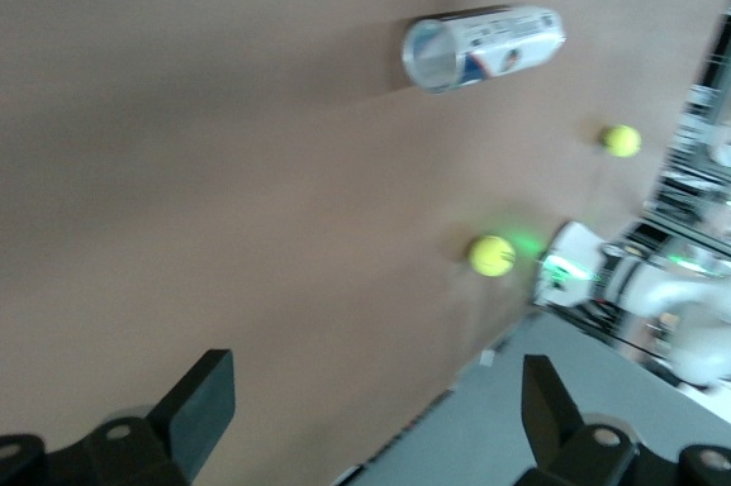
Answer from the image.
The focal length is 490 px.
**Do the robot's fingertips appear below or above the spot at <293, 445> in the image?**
above

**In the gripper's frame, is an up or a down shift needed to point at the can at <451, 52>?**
up

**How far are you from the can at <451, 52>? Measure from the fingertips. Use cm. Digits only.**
39.4

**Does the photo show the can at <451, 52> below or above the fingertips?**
above

